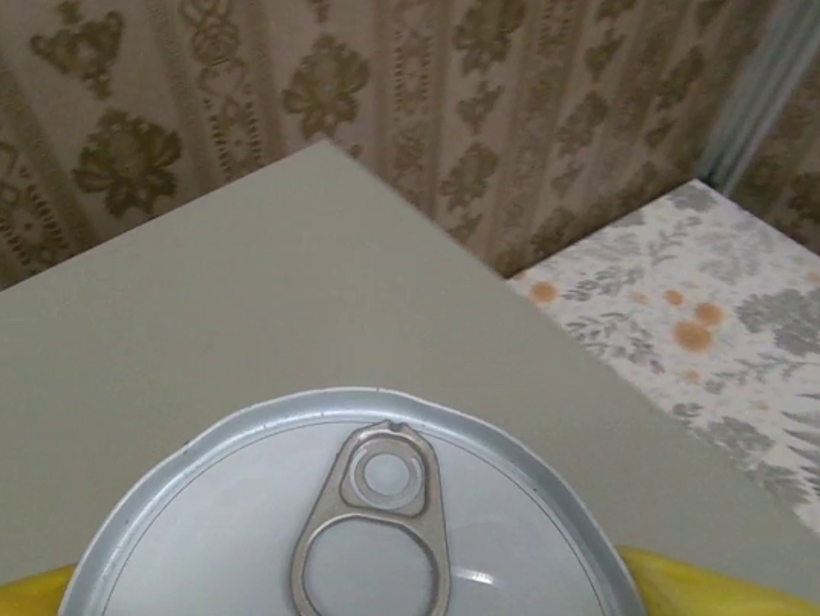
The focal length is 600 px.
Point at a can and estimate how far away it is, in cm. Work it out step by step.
Location: (353, 558)
Opposite edges: (83, 560), (620, 560)
Span in the image = 620 − 83 = 537 px
Real span ≈ 7.3 cm
Depth = focal length × real span ÷ span in the image = 600 × 7.3 ÷ 537 = 8.2 cm
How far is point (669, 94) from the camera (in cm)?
63.2
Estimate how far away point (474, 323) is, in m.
0.21
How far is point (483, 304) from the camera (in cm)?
21.1
